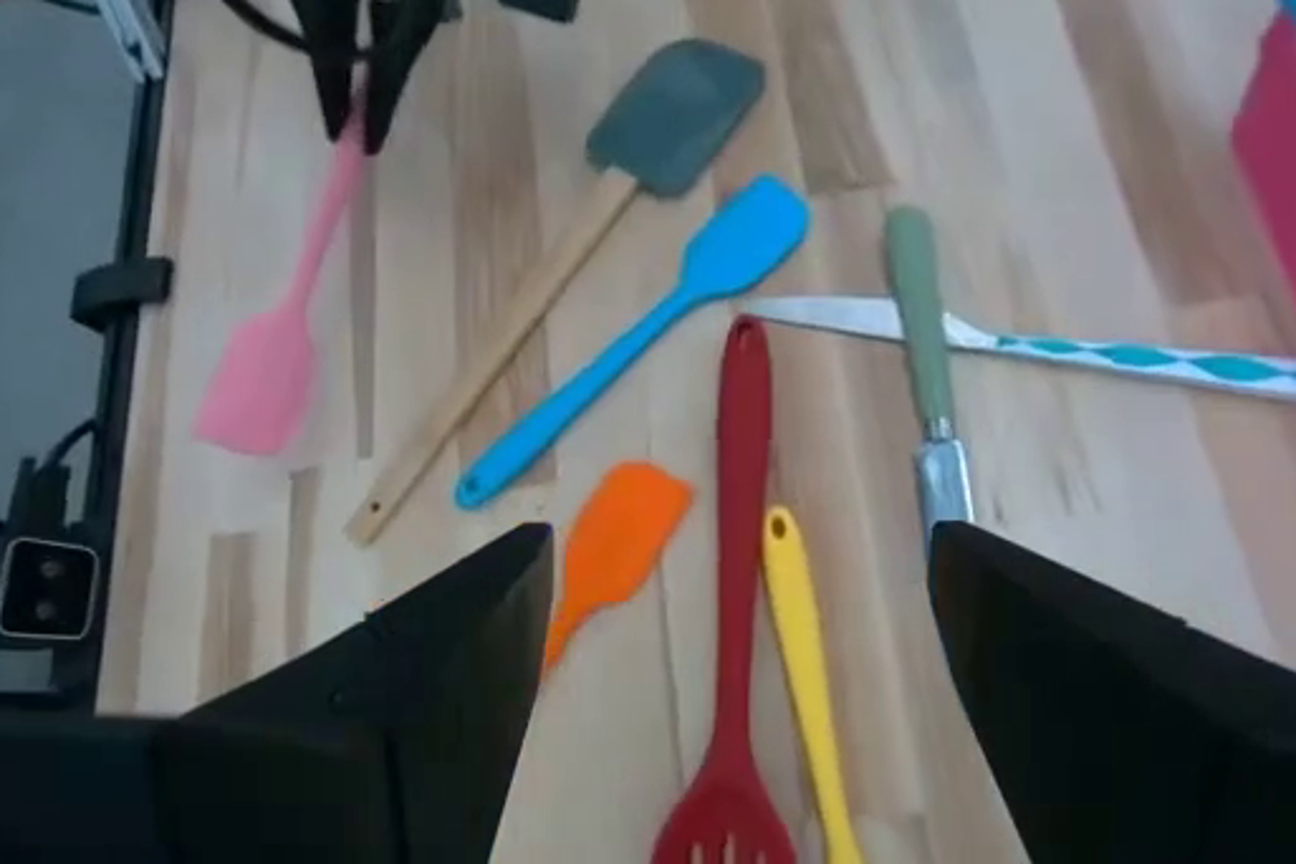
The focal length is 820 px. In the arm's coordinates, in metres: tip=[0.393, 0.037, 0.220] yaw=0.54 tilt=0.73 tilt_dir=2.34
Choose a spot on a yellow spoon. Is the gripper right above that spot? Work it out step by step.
Yellow spoon: pixel (817, 675)
Going straight down, the gripper lands at: (812, 655)
Error right in the image ≈ 0.001 m
Error up in the image ≈ -0.008 m
Image right, in the arm's axes = (cos(yaw), sin(yaw)) = (cos(0.54), sin(0.54)) = (0.858, 0.514)
Image up, in the arm's axes = (-sin(yaw), cos(yaw)) = (-0.514, 0.858)
Move = error right * image right + error up * image up = 0.001 * (0.858, 0.514) + (-0.008) * (-0.514, 0.858) = (0.005, -0.006) m
Goal = tip + move = (0.393, 0.037) + (0.005, -0.006) = (0.398, 0.031) m
Distance to move = sqrt(0.005^2 + (-0.006)^2) = 0.008 m
Lined up (within 0.02 m)? 0.008 < 0.02, so yes
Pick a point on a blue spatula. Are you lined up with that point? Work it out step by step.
Blue spatula: pixel (630, 334)
Going straight down, the gripper lands at: (812, 655)
Error right in the image ≈ -0.074 m
Error up in the image ≈ 0.141 m
Image right, in the arm's axes = (cos(yaw), sin(yaw)) = (cos(0.54), sin(0.54)) = (0.858, 0.514)
Image up, in the arm's axes = (-sin(yaw), cos(yaw)) = (-0.514, 0.858)
Move = error right * image right + error up * image up = -0.074 * (0.858, 0.514) + 0.141 * (-0.514, 0.858) = (-0.136, 0.083) m
Goal = tip + move = (0.393, 0.037) + (-0.136, 0.083) = (0.257, 0.120) m
Distance to move = sqrt((-0.136)^2 + 0.083^2) = 0.159 m
Lined up (within 0.02 m)? 0.159 >= 0.02, so no
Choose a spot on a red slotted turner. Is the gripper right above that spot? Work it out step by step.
Red slotted turner: pixel (723, 589)
Going straight down, the gripper lands at: (812, 655)
Error right in the image ≈ -0.033 m
Error up in the image ≈ 0.025 m
Image right, in the arm's axes = (cos(yaw), sin(yaw)) = (cos(0.54), sin(0.54)) = (0.858, 0.514)
Image up, in the arm's axes = (-sin(yaw), cos(yaw)) = (-0.514, 0.858)
Move = error right * image right + error up * image up = -0.033 * (0.858, 0.514) + 0.025 * (-0.514, 0.858) = (-0.041, 0.004) m
Goal = tip + move = (0.393, 0.037) + (-0.041, 0.004) = (0.352, 0.041) m
Distance to move = sqrt((-0.041)^2 + 0.004^2) = 0.041 m
Lined up (within 0.02 m)? 0.041 >= 0.02, so no
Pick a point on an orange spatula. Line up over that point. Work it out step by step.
Orange spatula: pixel (605, 549)
Going straight down, the gripper lands at: (812, 655)
Error right in the image ≈ -0.085 m
Error up in the image ≈ 0.045 m
Image right, in the arm's axes = (cos(yaw), sin(yaw)) = (cos(0.54), sin(0.54)) = (0.858, 0.514)
Image up, in the arm's axes = (-sin(yaw), cos(yaw)) = (-0.514, 0.858)
Move = error right * image right + error up * image up = -0.085 * (0.858, 0.514) + 0.045 * (-0.514, 0.858) = (-0.096, -0.005) m
Goal = tip + move = (0.393, 0.037) + (-0.096, -0.005) = (0.297, 0.032) m
Distance to move = sqrt((-0.096)^2 + (-0.005)^2) = 0.096 m
Lined up before moving (within 0.02 m)? 0.096 >= 0.02, so no
